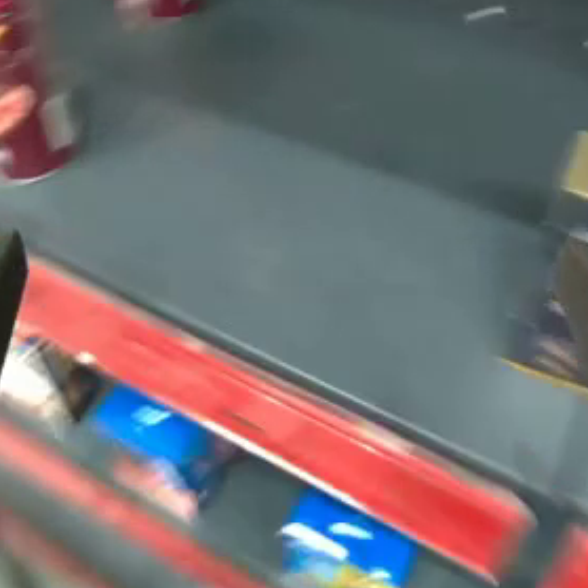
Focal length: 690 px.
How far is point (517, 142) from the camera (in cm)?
38.8
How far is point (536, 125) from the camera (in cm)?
39.4
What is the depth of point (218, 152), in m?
0.402
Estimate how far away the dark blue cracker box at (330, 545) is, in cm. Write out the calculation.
Physical span ≈ 9.7 cm
Edge pixels: (287, 522), (404, 586)
Apparent span = √((404 − 287)² + (586 − 522)²) = 133 px
Distance from the camera = focal length × physical span ÷ apparent span = 690 × 9.7 ÷ 133 = 50.3 cm
